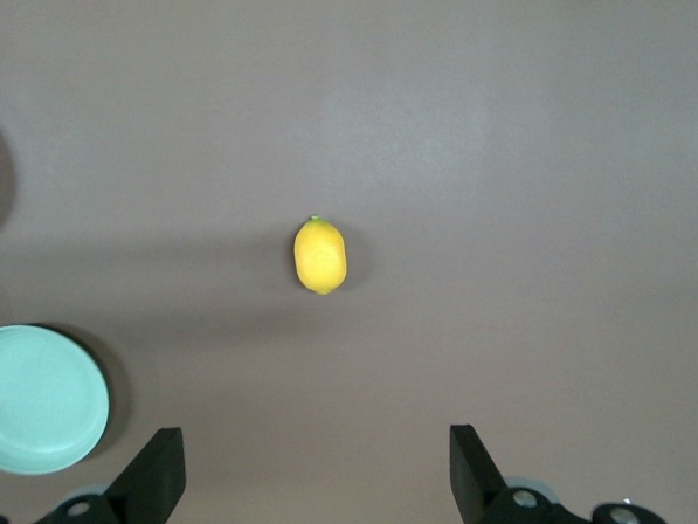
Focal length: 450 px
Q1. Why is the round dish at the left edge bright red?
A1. The round dish at the left edge isn't red; it's a pale turquoise.

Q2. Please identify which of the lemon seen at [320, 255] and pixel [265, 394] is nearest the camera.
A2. the lemon seen at [320, 255]

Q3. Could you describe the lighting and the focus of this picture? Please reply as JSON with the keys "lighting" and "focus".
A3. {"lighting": "soft and fairly even, with gentle shadows", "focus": "mostly sharp"}

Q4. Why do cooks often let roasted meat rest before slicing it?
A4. Resting helps the meat hold on to its juices, so less runs out when it's cut.

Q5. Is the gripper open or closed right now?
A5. The gripper is open, with a wide gap between its two black fingers.

